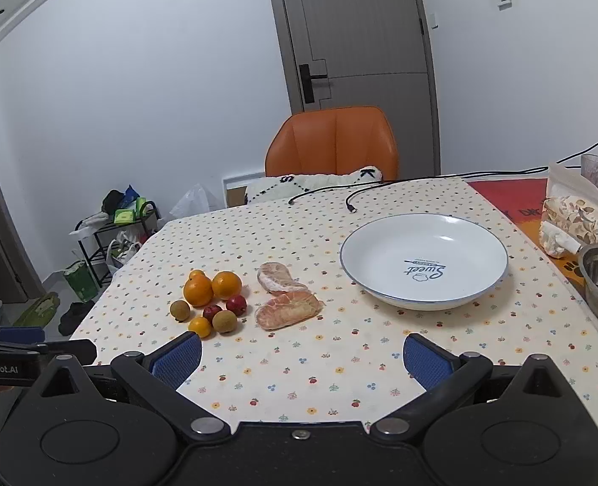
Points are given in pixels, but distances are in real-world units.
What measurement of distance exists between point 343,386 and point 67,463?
0.25m

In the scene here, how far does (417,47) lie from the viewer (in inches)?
59.60

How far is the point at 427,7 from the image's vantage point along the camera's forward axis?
1.34 m

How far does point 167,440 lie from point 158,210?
2172 millimetres

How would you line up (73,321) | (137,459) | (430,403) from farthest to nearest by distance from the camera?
(73,321) > (430,403) > (137,459)

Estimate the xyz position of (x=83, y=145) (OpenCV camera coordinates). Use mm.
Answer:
(-1502, -701, 1765)

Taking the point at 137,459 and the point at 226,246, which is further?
the point at 226,246

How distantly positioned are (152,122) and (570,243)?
6.751ft

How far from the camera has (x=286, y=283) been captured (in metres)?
0.38

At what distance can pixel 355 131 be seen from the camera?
3.327 ft

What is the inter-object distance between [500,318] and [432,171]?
178.3 cm

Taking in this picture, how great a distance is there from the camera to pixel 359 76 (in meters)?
1.62

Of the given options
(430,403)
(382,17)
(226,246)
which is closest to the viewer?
(430,403)

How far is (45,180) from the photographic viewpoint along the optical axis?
1.85 metres

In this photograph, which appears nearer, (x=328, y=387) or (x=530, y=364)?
(x=530, y=364)

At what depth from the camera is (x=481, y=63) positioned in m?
1.06

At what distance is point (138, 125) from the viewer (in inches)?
68.31

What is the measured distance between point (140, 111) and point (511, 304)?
2078 millimetres

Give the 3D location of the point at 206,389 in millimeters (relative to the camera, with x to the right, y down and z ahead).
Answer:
(-89, 139, 270)

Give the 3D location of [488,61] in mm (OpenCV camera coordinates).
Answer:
(794, -780, 998)

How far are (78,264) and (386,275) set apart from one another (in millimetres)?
2298

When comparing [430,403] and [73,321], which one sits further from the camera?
[73,321]

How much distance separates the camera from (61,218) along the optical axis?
200.0 cm
